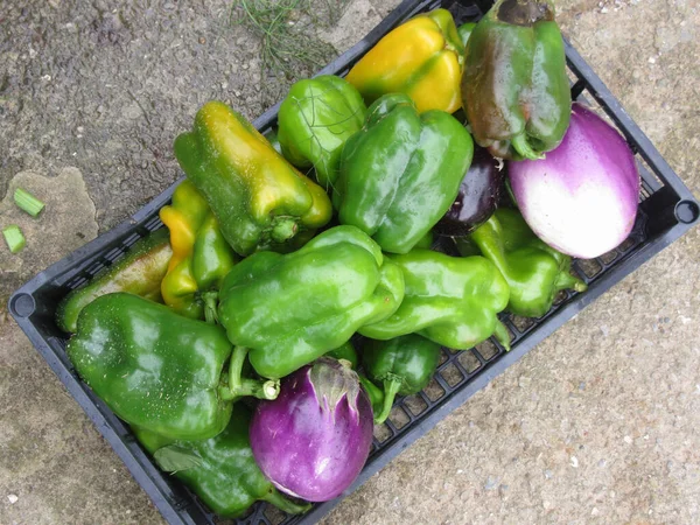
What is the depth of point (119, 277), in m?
0.535
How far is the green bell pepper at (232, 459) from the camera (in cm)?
53.2
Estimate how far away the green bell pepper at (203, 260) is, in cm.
51.2
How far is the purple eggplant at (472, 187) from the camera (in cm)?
51.1
